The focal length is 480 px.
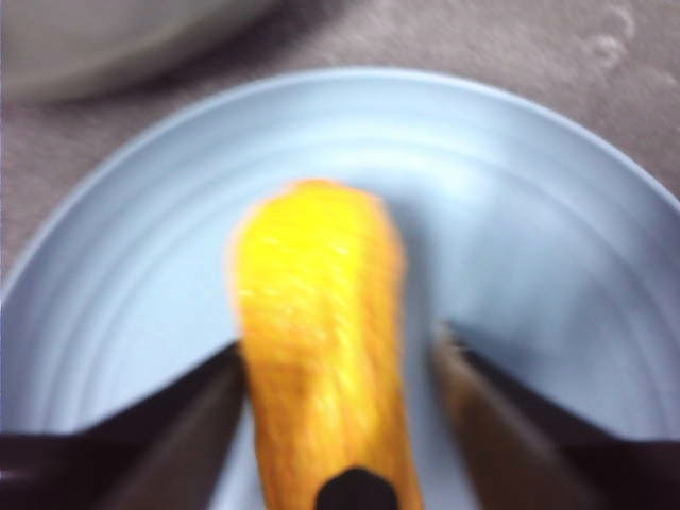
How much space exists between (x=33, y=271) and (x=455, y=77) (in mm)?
138

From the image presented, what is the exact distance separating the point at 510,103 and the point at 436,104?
0.065ft

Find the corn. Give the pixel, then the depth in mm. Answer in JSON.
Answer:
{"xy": [318, 341], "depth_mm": 104}

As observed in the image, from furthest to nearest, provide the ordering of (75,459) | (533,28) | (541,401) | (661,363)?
(533,28), (661,363), (541,401), (75,459)

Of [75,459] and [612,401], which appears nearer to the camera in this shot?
[75,459]

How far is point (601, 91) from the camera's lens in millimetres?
150

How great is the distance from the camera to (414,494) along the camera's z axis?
0.11 m

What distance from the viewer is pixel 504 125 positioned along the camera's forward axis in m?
0.13

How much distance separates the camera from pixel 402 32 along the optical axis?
163mm

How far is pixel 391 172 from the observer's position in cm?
14.5

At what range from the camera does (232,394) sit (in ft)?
0.36

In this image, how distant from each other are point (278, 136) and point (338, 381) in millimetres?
77

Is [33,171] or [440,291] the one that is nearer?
[440,291]

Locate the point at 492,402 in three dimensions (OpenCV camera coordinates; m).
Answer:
(0.029, 0.030, 0.098)

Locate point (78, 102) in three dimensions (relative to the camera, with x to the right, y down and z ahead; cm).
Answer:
(-9.6, -5.4, 17.2)

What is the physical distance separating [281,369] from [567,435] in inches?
2.27

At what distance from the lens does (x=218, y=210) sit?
14.5 centimetres

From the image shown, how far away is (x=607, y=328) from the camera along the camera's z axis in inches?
5.17
